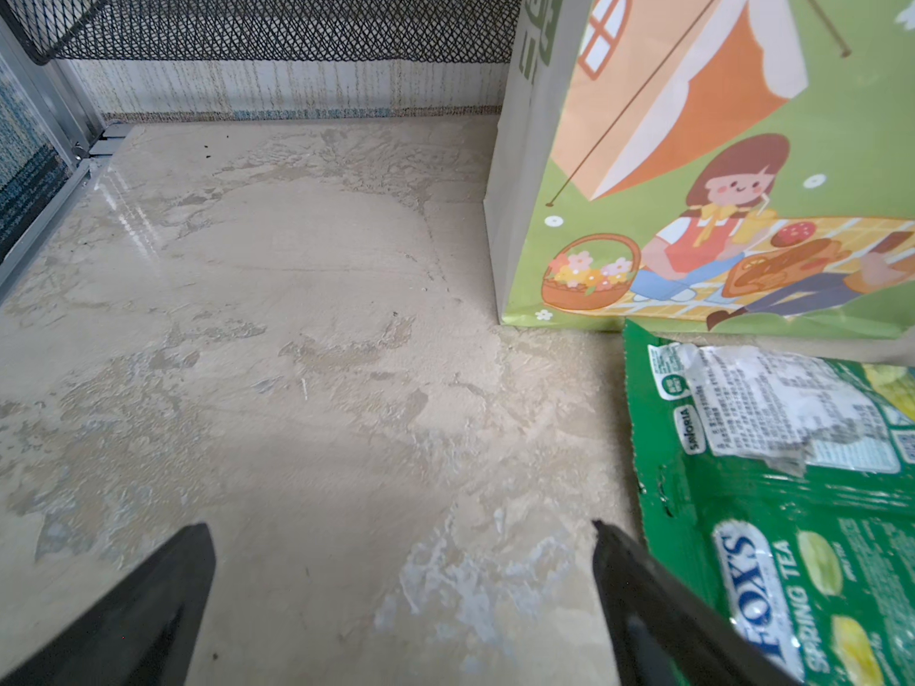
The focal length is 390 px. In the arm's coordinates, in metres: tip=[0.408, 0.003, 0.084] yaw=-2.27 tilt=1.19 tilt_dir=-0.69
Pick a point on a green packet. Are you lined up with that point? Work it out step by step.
Green packet: at (804, 499)
Where the gripper would land if it went straight down: (397, 600)
Offset right in the image ~ 0.148 m
Offset up in the image ~ 0.024 m
Image right, in the arm's axes = (cos(yaw), sin(yaw)) = (cos(-2.27), sin(-2.27)) = (-0.644, -0.765)
Image up, in the arm's axes = (-sin(yaw), cos(yaw)) = (0.765, -0.644)
Move = offset right * image right + offset up * image up = 0.148 * (-0.644, -0.765) + 0.024 * (0.765, -0.644) = (-0.077, -0.129) m
Goal = tip + move = (0.408, 0.003) + (-0.077, -0.129) = (0.331, -0.126) m
Distance to move = sqrt((-0.077)**2 + (-0.129)**2) = 0.150 m
Lined up (within 0.02 m)? 0.150 >= 0.02, so no
